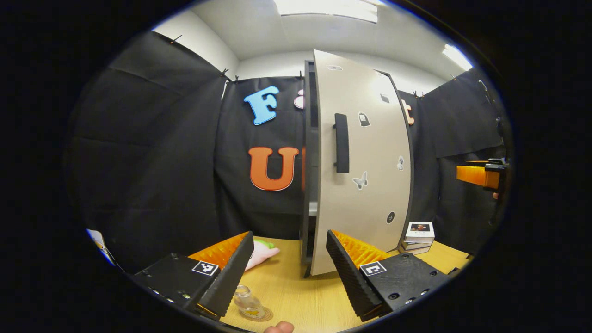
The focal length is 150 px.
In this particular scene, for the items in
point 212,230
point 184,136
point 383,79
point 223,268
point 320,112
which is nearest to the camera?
point 223,268

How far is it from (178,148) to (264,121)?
57.2cm

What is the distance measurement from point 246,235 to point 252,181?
756mm

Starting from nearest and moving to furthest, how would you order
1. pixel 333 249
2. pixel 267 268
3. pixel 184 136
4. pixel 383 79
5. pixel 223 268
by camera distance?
1. pixel 223 268
2. pixel 333 249
3. pixel 383 79
4. pixel 267 268
5. pixel 184 136

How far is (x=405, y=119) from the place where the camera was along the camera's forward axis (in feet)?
1.303

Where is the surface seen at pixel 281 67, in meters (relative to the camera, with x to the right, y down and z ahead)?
(-0.154, -1.387, 1.406)

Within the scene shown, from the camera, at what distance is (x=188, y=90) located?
58.3 centimetres

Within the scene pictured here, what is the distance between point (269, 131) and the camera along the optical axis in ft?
3.000

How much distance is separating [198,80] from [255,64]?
4.183ft

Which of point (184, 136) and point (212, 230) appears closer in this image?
point (184, 136)

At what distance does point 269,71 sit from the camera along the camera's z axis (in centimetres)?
141.3

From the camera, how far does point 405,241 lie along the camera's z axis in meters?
0.464

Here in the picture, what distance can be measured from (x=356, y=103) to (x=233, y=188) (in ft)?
2.694

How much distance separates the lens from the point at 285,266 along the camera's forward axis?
1.658 feet

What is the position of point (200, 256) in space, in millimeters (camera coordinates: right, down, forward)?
(-70, 75, 74)

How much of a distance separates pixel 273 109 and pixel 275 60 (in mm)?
1242

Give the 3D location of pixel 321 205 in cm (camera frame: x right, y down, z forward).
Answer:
(5.5, 8.8, 29.5)

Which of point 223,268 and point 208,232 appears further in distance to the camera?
point 208,232

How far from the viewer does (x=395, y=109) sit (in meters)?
0.394

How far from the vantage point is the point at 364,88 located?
1.179 feet

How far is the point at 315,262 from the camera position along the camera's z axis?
294 mm

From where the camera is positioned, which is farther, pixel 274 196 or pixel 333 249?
pixel 274 196

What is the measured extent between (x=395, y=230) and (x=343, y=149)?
37.2cm
